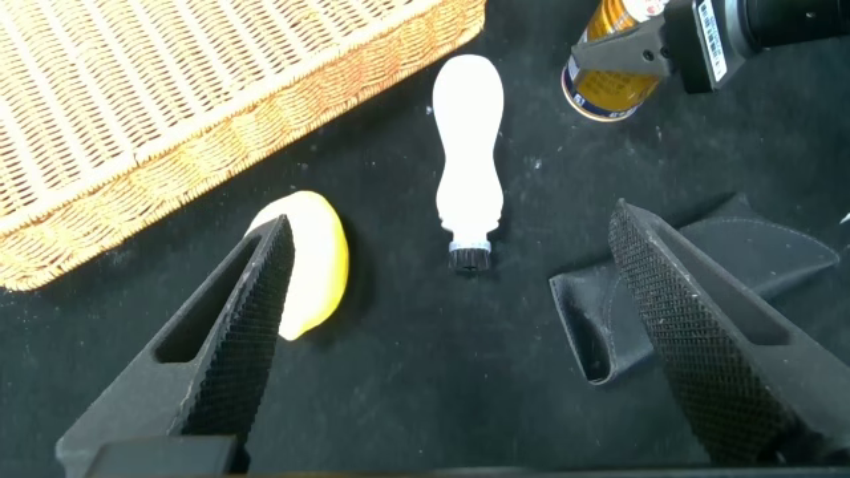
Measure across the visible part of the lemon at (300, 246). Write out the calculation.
Real size ≈ 7.8 cm
Edge pixels: (284, 198), (325, 321)
Apparent size = √((325 - 284)² + (321 - 198)²) = 130 px
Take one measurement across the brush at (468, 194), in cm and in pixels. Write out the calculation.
Real size ≈ 15.3 cm
Edge pixels: (467, 55), (469, 271)
Apparent size = √((469 - 467)² + (271 - 55)²) = 216 px
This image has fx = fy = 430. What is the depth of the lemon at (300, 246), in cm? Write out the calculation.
Depth = focal length · real size / apparent size = 430 · 7.8 / 130 = 25.8 cm
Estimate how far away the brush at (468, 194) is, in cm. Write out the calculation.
Depth = focal length · real size / apparent size = 430 · 15.3 / 216 = 30.5 cm
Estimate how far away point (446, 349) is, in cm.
28.0
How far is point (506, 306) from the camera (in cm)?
28.9
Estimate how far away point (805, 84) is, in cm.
34.4
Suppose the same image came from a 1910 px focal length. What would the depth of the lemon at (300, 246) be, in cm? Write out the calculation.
Depth = focal length · real size / apparent size = 1910 · 7.8 / 130 = 114.6 cm
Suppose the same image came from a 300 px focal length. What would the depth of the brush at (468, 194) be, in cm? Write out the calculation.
Depth = focal length · real size / apparent size = 300 · 15.3 / 216 = 21.2 cm
